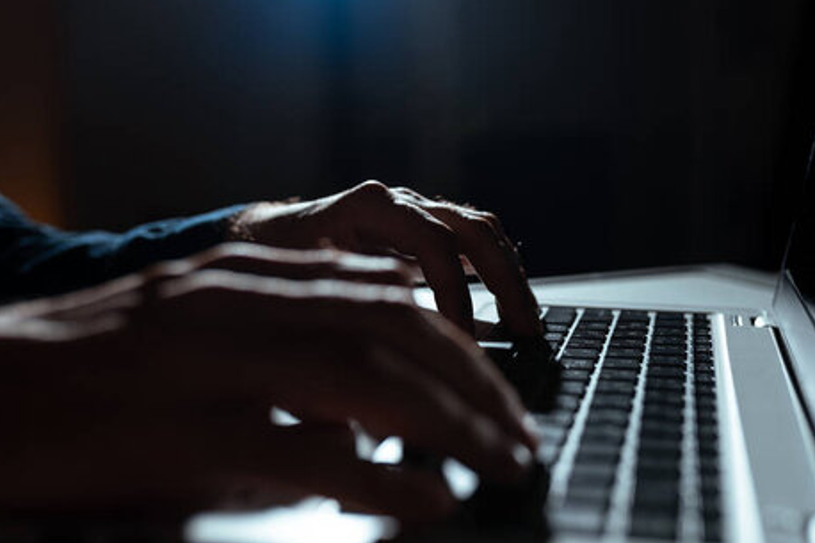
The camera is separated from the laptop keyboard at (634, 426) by 0.564 m.
